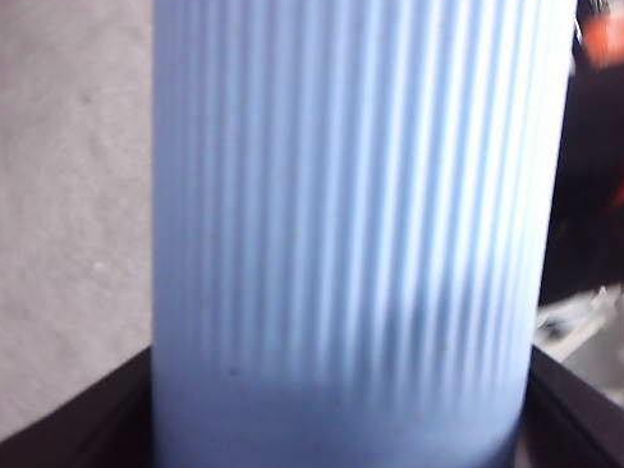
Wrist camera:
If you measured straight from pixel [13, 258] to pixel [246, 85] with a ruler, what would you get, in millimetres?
229
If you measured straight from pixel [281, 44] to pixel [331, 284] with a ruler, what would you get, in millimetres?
31
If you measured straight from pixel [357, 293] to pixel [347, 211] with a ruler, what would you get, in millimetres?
11
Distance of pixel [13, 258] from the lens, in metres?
0.26
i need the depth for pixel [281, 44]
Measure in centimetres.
7
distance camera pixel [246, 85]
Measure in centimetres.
7
